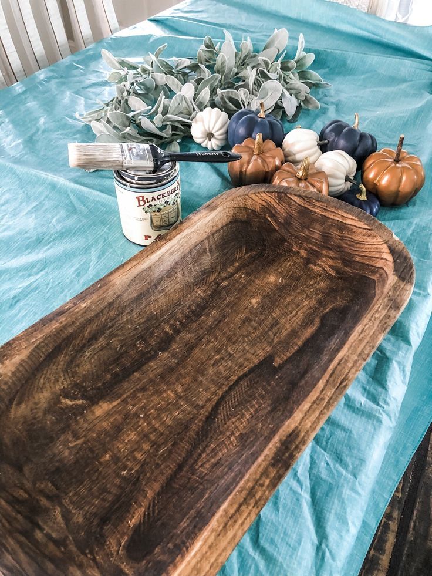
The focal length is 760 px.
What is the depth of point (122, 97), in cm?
127.0
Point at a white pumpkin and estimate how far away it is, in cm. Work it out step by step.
Location: (337, 170)
Endpoints: (332, 150), (342, 192)
Apparent size = √((342 − 332)² + (192 − 150)²) = 43 px
Real size ≈ 6.2 cm
Distance = focal length × real size ÷ apparent size = 760 × 6.2 ÷ 43 = 109.6 cm
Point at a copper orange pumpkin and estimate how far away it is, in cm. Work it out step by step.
Location: (393, 175)
Endpoints: (361, 168), (424, 181)
Apparent size = √((424 − 361)² + (181 − 168)²) = 64 px
Real size ≈ 9.2 cm
Distance = focal length × real size ÷ apparent size = 760 × 9.2 ÷ 64 = 109.2 cm
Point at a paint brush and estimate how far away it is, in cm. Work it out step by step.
Location: (137, 156)
Endpoints: (69, 156), (240, 157)
Apparent size = √((240 − 69)² + (157 − 156)²) = 171 px
Real size ≈ 20.8 cm
Distance = focal length × real size ÷ apparent size = 760 × 20.8 ÷ 171 = 92.4 cm
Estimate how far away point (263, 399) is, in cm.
87.4
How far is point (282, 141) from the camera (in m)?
1.171
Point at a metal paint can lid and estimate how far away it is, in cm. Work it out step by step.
Location: (148, 176)
Endpoints: (116, 178), (178, 172)
Apparent size = √((178 − 116)² + (178 − 172)²) = 62 px
Real size ≈ 7.7 cm
Distance = focal length × real size ÷ apparent size = 760 × 7.7 ÷ 62 = 94.4 cm
